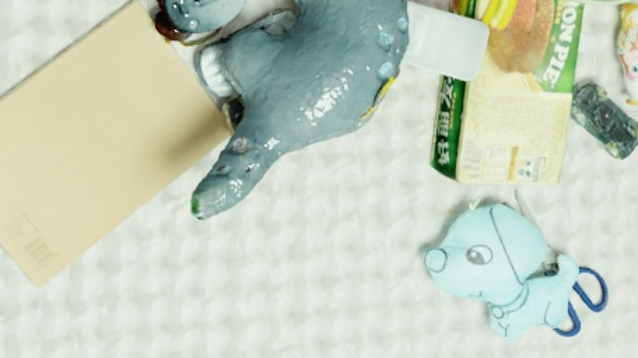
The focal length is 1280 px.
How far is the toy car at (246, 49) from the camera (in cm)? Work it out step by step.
Opposite edges: (197, 72), (295, 21)
Actual size ≈ 9.6 cm
Size in pixels = √((295 − 197)² + (72 − 21)²) = 110 px
Distance = focal length × actual size / size in pixels = 1280 × 9.6 / 110 = 111.7 cm
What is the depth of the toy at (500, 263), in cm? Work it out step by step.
Opposite edges: (451, 222), (564, 324)
Actual size ≈ 14.7 cm
Size in pixels = √((564 − 451)² + (324 − 222)²) = 152 px
Distance = focal length × actual size / size in pixels = 1280 × 14.7 / 152 = 123.8 cm
